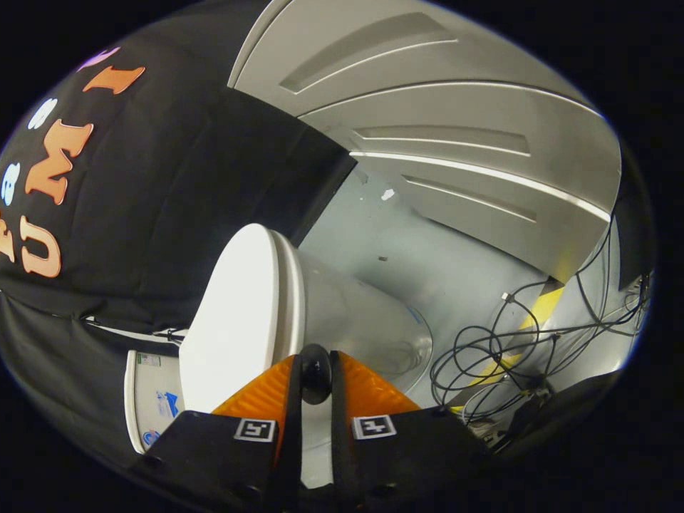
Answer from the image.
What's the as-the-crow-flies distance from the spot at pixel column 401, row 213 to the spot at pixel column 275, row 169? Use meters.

0.706 m

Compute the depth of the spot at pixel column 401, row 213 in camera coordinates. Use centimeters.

55.6 cm

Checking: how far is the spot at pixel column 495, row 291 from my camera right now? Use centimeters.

34.8 cm

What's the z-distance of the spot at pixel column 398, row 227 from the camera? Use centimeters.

55.1 cm

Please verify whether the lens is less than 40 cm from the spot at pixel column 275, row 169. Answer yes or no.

no

